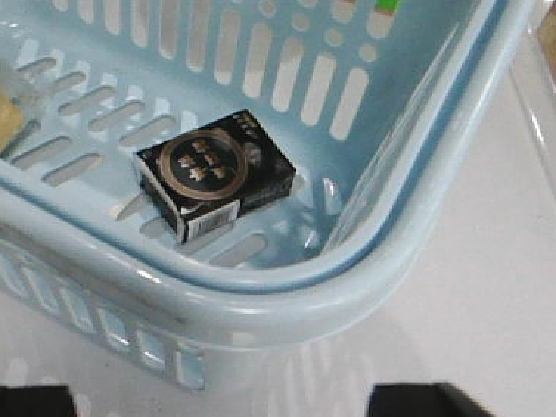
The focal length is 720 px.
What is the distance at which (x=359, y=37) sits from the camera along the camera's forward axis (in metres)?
0.371

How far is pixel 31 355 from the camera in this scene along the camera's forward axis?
1.186ft

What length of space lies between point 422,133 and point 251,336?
8.5 cm

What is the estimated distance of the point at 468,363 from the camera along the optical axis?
398 mm

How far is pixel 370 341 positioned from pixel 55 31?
0.277 meters

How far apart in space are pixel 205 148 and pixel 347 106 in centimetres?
8.5

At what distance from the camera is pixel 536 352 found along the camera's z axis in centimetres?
40.7

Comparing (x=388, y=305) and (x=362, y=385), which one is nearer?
(x=362, y=385)

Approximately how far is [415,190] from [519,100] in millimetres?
316

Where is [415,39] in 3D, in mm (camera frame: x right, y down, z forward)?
(62, -78, 349)

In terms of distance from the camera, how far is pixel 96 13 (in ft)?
1.451

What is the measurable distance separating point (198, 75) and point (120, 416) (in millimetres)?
206

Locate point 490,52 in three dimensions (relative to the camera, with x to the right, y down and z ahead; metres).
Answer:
(0.069, -0.051, 0.252)

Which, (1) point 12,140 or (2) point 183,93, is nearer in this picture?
(1) point 12,140

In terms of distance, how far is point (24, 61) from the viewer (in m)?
0.455

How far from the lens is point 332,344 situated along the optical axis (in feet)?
1.285

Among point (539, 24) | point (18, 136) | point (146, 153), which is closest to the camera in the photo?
point (146, 153)

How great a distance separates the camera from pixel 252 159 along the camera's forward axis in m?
0.405

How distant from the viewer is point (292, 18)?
381 mm

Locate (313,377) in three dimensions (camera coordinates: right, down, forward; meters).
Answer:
(0.018, 0.089, 0.380)

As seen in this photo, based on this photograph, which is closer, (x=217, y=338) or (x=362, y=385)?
(x=217, y=338)

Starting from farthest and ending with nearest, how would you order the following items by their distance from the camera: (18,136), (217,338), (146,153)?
(18,136)
(146,153)
(217,338)
